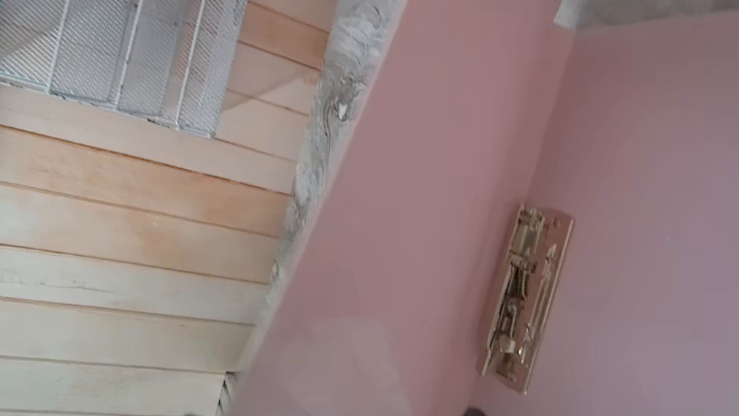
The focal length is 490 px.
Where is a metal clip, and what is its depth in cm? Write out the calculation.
Position in the image: (529, 299)
Edge pixels: (498, 378), (547, 208)
Apparent size = √((547 − 498)² + (378 − 208)²) = 177 px
Actual size ≈ 10.1 cm
Depth = focal length × actual size / apparent size = 490 × 10.1 / 177 = 28.0 cm
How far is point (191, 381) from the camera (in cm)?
74.7
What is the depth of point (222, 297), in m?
0.746
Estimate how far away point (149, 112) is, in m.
0.580
